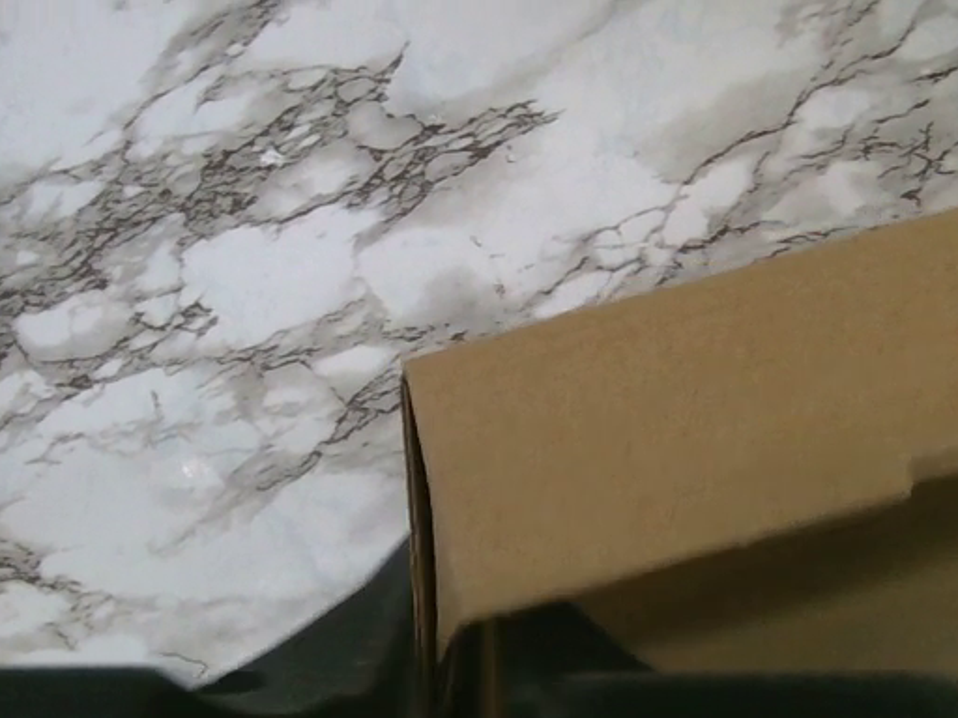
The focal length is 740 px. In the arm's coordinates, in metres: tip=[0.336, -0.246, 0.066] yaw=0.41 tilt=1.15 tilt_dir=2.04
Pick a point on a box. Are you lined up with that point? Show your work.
Box: pixel (805, 462)
Spot straight below the gripper: (465, 546)
Offset right in the picture ≈ 0.054 m
Offset up in the picture ≈ 0.004 m
Picture right, in the arm's axes = (cos(yaw), sin(yaw)) = (cos(0.41), sin(0.41)) = (0.917, 0.399)
Picture up, in the arm's axes = (-sin(yaw), cos(yaw)) = (-0.399, 0.917)
Move = offset right · picture right + offset up · picture up = 0.054 · (0.917, 0.399) + 0.004 · (-0.399, 0.917) = (0.048, 0.025) m
Target = tip + move = (0.336, -0.246) + (0.048, 0.025) = (0.384, -0.221) m
Length of the move = √(0.048² + 0.025²) = 0.054 m
Lined up (within 0.02 m)? 0.054 ≥ 0.02, so no
